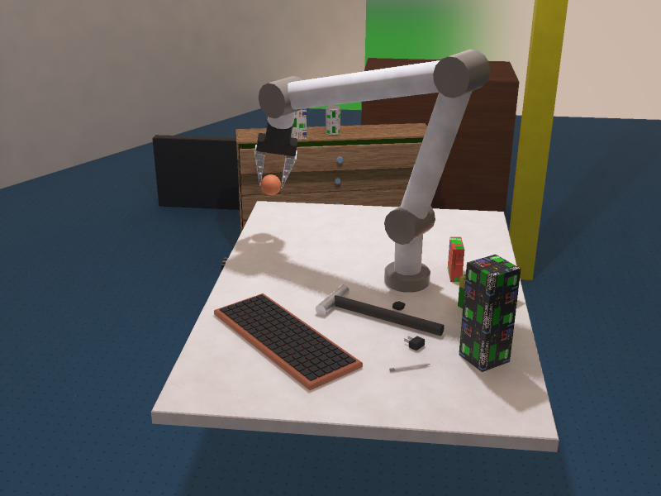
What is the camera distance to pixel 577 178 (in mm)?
4809

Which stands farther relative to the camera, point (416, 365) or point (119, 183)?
point (119, 183)

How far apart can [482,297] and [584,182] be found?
3.51 metres

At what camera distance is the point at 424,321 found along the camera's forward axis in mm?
1679

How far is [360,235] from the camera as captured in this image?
2.14 metres

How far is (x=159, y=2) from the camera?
5158 mm

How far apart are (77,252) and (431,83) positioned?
2669 millimetres

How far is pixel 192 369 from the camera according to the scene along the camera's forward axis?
1.56 m

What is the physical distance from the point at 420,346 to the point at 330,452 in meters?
1.02

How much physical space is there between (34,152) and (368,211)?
310.9cm

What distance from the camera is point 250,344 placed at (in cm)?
164.2

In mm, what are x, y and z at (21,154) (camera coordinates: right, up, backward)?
(-1823, 553, -4655)

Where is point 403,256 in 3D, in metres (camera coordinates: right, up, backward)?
(0.170, -0.020, -1.832)

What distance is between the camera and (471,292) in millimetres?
1526

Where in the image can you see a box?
[455, 259]

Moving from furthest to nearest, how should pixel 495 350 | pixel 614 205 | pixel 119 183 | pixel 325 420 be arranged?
1. pixel 119 183
2. pixel 614 205
3. pixel 495 350
4. pixel 325 420

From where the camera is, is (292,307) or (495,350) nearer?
(495,350)

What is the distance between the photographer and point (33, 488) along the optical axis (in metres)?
2.37
